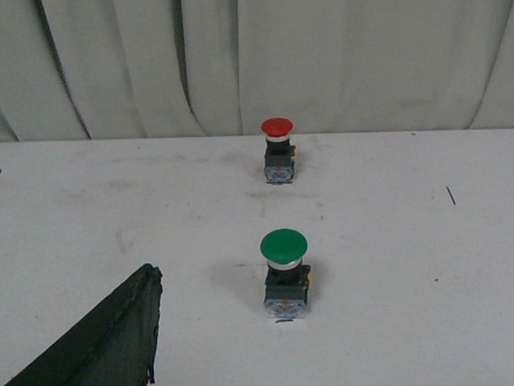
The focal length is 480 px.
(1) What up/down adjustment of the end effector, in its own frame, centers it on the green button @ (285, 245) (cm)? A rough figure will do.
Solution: 19 down
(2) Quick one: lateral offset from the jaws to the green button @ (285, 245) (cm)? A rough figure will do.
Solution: 2 left
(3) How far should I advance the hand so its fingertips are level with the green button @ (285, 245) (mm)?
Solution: 225
